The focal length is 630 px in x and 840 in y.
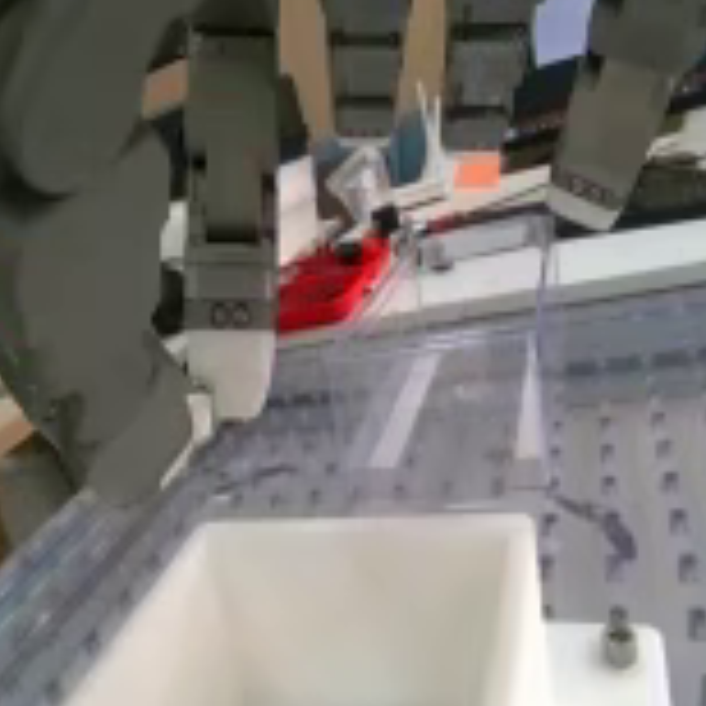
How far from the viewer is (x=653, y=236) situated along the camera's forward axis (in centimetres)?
79.8

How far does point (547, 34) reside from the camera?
3.403ft

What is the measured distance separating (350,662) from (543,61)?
100.3cm

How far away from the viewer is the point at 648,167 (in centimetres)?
103.9

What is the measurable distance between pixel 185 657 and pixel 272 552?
3.6cm

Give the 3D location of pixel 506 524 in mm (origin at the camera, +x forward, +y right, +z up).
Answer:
(176, 42, -36)

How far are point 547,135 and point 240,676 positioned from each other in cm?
99.2

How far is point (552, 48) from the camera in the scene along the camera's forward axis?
1038 mm

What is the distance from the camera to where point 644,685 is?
185 millimetres

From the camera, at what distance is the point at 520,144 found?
43.25 inches

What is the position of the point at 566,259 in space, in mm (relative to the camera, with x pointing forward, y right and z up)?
(814, 271, 91)

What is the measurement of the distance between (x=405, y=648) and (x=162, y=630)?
0.073 m

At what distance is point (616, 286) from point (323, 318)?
14.10 inches

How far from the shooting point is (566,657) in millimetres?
201

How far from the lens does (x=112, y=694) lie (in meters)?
0.160

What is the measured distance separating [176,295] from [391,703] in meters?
0.902

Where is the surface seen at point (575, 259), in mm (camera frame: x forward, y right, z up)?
(805, 280, 90)

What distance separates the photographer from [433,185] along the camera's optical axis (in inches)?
58.23
